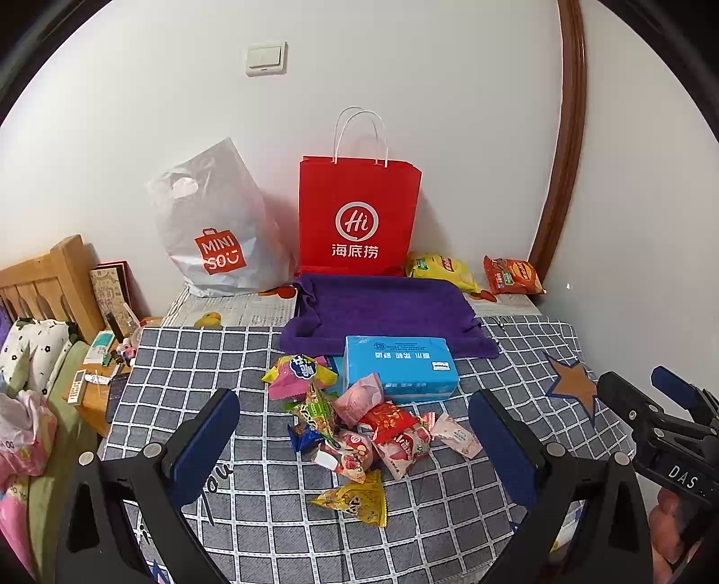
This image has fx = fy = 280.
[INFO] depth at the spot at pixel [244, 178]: 42.3 cm
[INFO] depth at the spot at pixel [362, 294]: 57.9 cm
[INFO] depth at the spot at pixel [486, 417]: 9.1 cm
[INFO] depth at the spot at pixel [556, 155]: 53.3 cm
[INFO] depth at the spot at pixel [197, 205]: 39.3 cm
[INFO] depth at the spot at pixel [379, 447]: 29.8 cm
